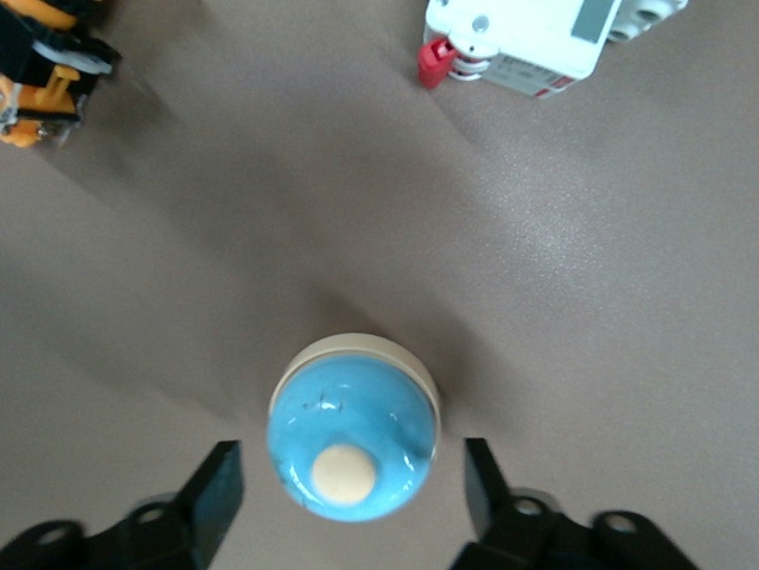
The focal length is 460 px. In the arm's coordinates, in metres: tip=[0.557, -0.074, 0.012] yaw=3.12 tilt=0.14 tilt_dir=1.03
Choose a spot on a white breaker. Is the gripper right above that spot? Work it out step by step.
White breaker: at (530, 46)
Spot straight below the gripper: (351, 454)
Offset right in the image ≈ 0.050 m
Offset up in the image ≈ 0.127 m
Image right, in the arm's axes = (cos(yaw), sin(yaw)) = (cos(3.12), sin(3.12)) = (-1.000, 0.022)
Image up, in the arm's axes = (-sin(yaw), cos(yaw)) = (-0.022, -1.000)
Move = offset right · image right + offset up · image up = 0.050 · (-1.000, 0.022) + 0.127 · (-0.022, -1.000) = (-0.053, -0.126) m
New position = tip + move = (0.557, -0.074) + (-0.053, -0.126) = (0.504, -0.200) m
Distance to move = √((-0.053)² + (-0.126)²) = 0.137 m
Lined up (within 0.02 m)? 0.137 ≥ 0.02, so no
